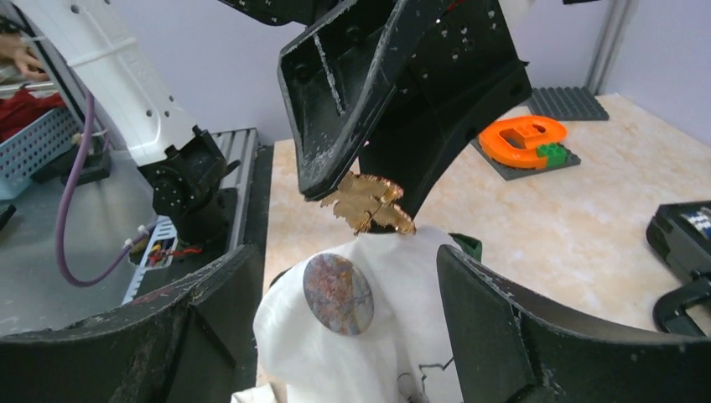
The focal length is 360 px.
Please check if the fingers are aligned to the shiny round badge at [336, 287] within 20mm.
no
